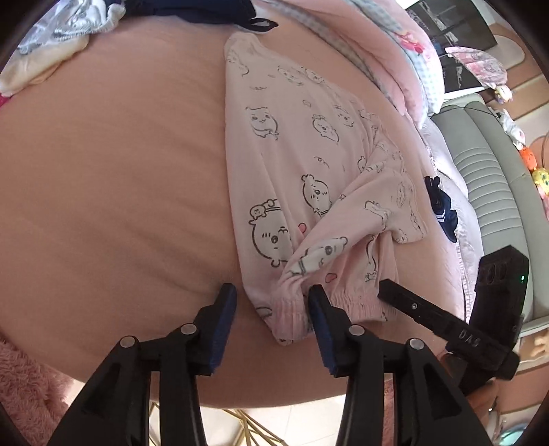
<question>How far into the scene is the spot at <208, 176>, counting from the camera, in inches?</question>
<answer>About 4.8 inches.</answer>
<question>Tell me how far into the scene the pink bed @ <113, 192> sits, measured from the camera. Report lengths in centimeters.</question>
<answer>About 8.8 centimeters.</answer>
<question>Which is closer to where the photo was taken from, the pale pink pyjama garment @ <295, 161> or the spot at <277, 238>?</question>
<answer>The spot at <277, 238>.</answer>
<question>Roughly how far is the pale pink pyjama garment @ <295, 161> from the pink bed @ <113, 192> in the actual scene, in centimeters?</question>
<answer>About 12.9 centimeters.</answer>
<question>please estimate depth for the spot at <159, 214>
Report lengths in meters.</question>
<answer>About 0.099 meters.</answer>
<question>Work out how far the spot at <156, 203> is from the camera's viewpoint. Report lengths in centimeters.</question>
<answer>About 10.0 centimeters.</answer>
